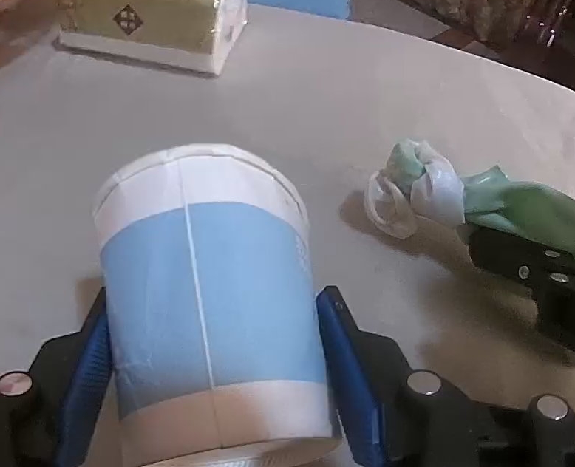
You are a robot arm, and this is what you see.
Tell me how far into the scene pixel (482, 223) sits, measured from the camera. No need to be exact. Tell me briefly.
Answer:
From where the picture was taken, pixel (482, 223) is about 0.18 m away.
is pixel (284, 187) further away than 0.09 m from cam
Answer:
yes
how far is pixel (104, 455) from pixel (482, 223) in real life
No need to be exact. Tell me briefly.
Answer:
The actual distance between pixel (482, 223) and pixel (104, 455) is close to 0.17 m.
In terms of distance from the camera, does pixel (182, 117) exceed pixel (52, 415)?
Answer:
yes
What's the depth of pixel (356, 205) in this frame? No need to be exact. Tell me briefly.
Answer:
Pixel (356, 205) appears at a camera distance of 0.23 m.
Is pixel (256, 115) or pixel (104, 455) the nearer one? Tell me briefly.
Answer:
Between pixel (256, 115) and pixel (104, 455), the lens is nearest to pixel (104, 455).
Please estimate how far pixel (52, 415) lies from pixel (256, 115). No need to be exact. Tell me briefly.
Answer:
In the real scene, pixel (52, 415) and pixel (256, 115) are separated by 0.22 m, point to point.
